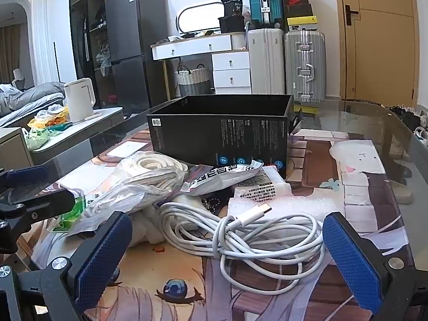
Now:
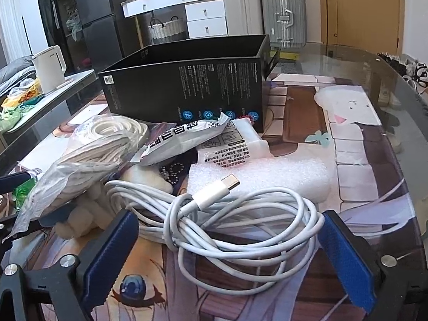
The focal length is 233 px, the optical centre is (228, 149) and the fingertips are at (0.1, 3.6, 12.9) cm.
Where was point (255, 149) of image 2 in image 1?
[280, 189]
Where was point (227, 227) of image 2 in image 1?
[257, 244]
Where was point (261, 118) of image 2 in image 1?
[284, 167]
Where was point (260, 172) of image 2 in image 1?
[284, 205]
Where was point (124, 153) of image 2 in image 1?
[174, 184]
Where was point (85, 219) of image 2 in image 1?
[139, 232]
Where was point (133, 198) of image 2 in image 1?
[186, 217]
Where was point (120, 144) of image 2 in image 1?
[170, 177]
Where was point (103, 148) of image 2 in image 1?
[159, 178]
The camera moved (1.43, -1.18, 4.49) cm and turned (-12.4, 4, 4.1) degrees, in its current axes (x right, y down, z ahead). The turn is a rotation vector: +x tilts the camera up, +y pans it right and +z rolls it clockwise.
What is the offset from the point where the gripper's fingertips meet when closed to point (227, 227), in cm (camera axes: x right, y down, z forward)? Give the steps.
Match in image 1: (257, 244)
Lens distortion: too large to triangulate
Estimated depth ~ 12.5 cm
Right of the camera = (x - centre x) * depth / focal length = (227 - 228) * 12.5 / 233 = -0.1 cm
Down from the camera = (y - centre y) * depth / focal length = (227 - 149) * 12.5 / 233 = 4.2 cm
Offset = (right, down, depth) - fingertips = (-0.1, 4.2, 12.5) - (0.1, 3.6, 12.9) = (-0.2, 0.6, -0.4) cm
Between the fingers? yes
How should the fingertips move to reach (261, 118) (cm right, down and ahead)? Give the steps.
Match in image 1: (284, 167)
Lens distortion: small
Without the rotation = (284, 167) rotated by (12.4, -4, -4.1) degrees = (267, 113)
Parallax in x = 267 - 261 = 6 px, too small to triangulate
Estimated depth ~ 21.4 cm
Right of the camera = (x - centre x) * depth / focal length = (261 - 228) * 21.4 / 233 = 3.0 cm
Down from the camera = (y - centre y) * depth / focal length = (118 - 149) * 21.4 / 233 = -2.8 cm
Offset = (right, down, depth) - fingertips = (3.0, -2.8, 21.4) - (0.1, 3.6, 12.9) = (2.9, -6.4, 8.5) cm
Between the fingers? no
